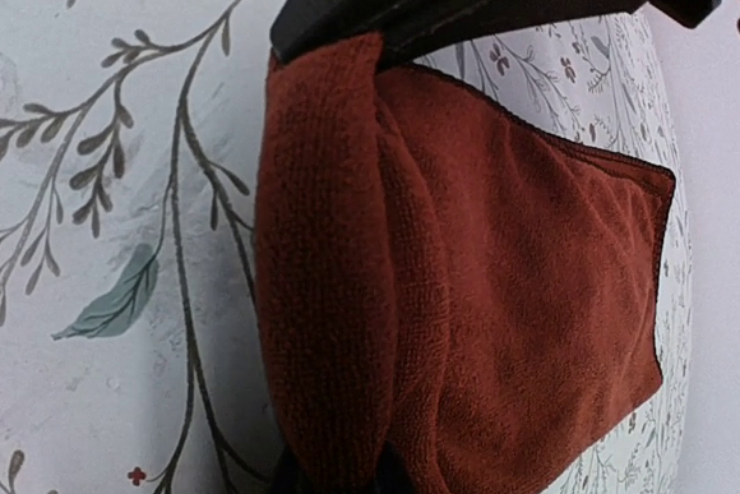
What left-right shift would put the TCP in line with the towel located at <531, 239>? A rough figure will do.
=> right 7 centimeters
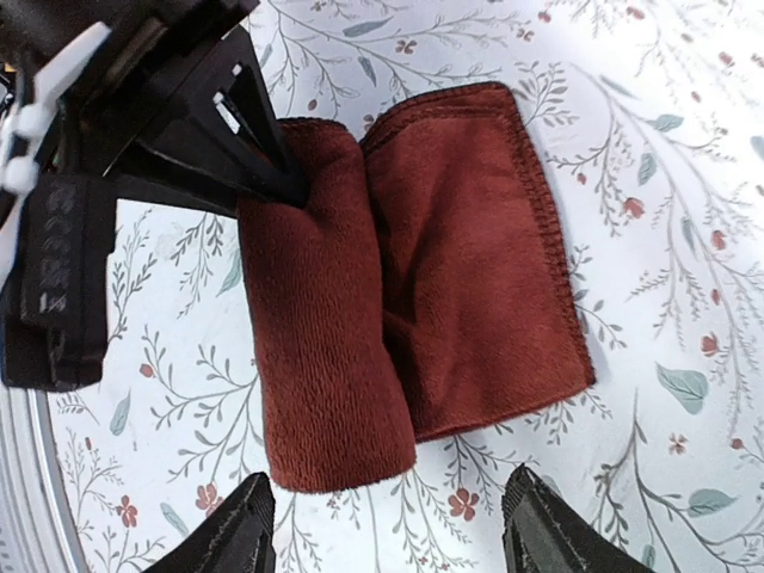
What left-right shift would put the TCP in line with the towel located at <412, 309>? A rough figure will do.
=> right 1 centimeter
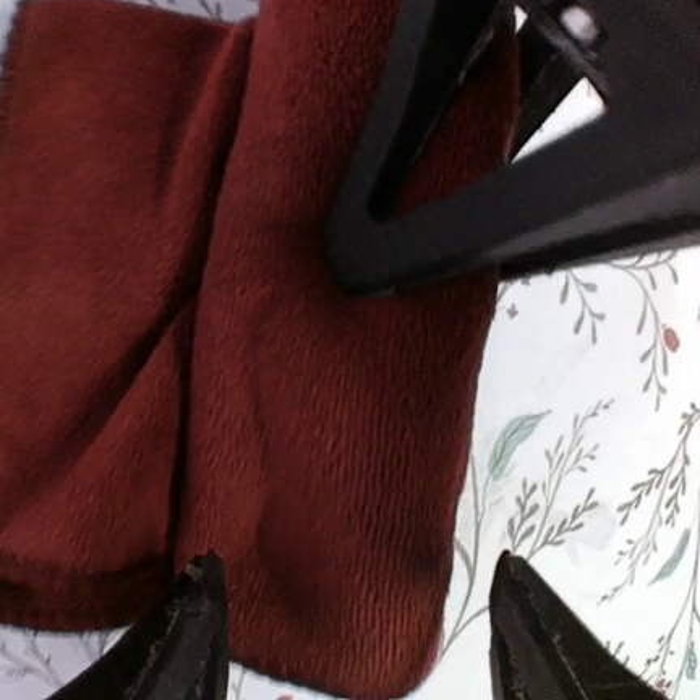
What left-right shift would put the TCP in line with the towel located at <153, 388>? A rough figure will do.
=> left 5 centimeters
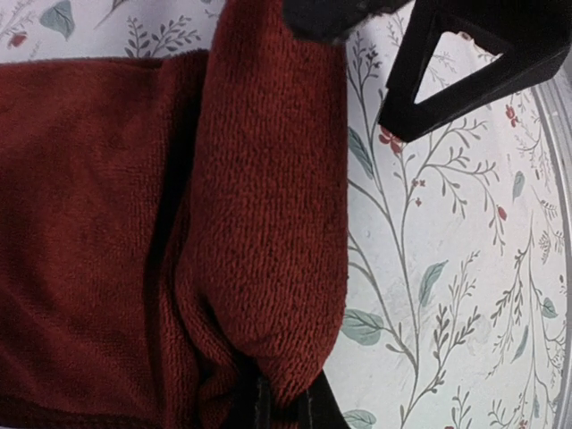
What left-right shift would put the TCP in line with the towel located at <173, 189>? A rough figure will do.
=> left 4 centimeters
